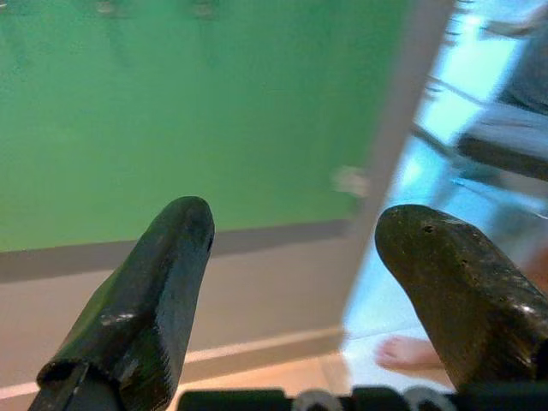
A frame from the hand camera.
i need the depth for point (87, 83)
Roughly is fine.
38cm
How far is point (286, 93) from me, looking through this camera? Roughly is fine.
43cm
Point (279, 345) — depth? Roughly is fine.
79cm
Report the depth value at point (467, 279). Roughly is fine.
7cm
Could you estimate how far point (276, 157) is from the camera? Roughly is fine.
47cm
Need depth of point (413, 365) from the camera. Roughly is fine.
84cm
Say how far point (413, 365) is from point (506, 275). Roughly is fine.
93cm
